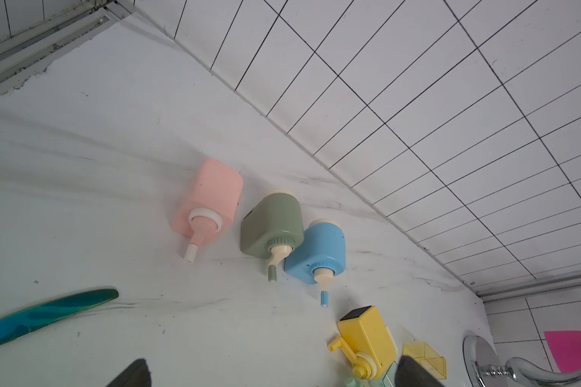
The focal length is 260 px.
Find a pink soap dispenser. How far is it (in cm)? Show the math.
Location: (207, 207)
Edge pixels: (186, 250), (229, 167)
Apparent span = sqrt((229 - 186)^2 + (250 - 167)^2) = 93 px
Actual span: about 10.2 cm
Depth = focal length * actual span / apparent span = 260 * 10.2 / 93 = 28.5 cm
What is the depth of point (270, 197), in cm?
32.5
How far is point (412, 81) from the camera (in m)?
0.437
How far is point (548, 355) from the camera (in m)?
0.648
